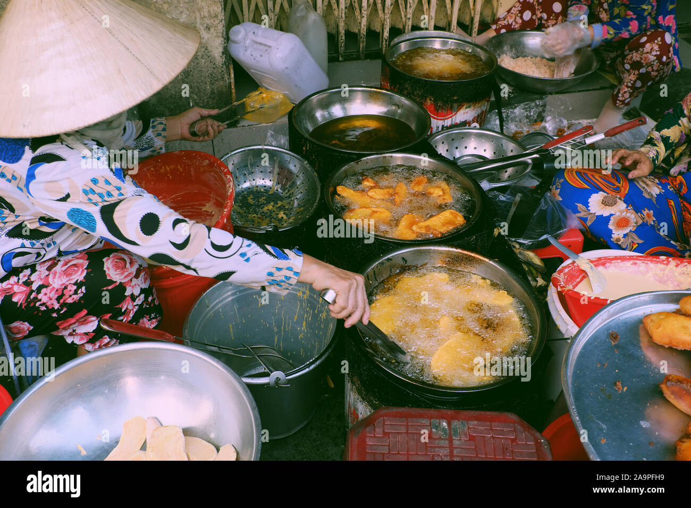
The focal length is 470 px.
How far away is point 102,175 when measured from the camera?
145 centimetres

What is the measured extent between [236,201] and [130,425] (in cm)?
152

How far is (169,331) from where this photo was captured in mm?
2451

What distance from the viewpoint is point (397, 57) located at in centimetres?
354

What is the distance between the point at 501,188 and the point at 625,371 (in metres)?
1.78

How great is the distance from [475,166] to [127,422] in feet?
6.69

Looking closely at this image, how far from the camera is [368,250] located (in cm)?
204

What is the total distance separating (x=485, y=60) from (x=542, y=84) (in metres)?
0.52

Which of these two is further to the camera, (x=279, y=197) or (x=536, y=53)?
(x=536, y=53)

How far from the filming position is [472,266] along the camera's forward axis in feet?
6.64

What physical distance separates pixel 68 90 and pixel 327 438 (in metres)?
1.83

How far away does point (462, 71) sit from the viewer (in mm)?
3414

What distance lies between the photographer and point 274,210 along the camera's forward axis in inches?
108

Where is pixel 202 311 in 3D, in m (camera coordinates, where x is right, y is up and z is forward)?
(-0.65, -0.26, 2.15)

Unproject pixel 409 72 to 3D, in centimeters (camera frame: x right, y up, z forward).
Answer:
(45, 129, 335)

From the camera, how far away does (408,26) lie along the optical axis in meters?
4.52

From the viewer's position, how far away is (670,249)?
2.64 m

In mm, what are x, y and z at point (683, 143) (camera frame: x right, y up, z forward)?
(2109, 687, 2934)

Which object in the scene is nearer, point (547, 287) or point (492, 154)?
point (547, 287)

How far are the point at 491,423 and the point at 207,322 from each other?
138 cm

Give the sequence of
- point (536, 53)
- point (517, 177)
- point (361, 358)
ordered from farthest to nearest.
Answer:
1. point (536, 53)
2. point (517, 177)
3. point (361, 358)

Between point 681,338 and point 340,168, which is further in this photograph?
point 340,168

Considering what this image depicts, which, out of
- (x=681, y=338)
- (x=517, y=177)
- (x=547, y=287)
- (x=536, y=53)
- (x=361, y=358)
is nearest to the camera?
(x=681, y=338)
